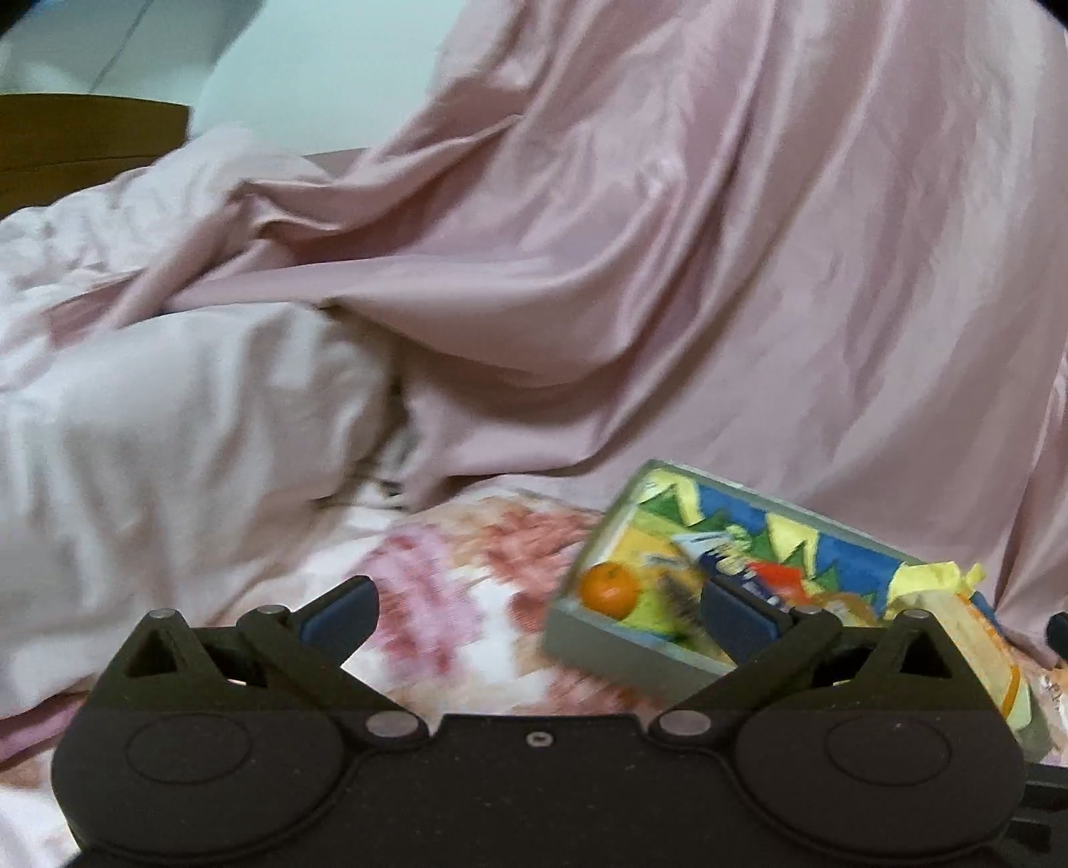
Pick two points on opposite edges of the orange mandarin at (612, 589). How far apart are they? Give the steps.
True size ≈ 3.5 cm
Edges: (582, 576), (637, 600)
Size in pixels = √((637 − 582)² + (600 − 576)²) = 60 px
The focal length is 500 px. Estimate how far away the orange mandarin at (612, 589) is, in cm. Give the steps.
Depth = focal length × true size / size in pixels = 500 × 3.5 / 60 = 29.2 cm
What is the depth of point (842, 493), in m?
0.48
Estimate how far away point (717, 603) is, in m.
0.13
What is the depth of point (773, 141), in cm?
34.3
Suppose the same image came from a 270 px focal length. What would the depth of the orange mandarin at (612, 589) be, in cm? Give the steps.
Depth = focal length × true size / size in pixels = 270 × 3.5 / 60 = 15.8 cm
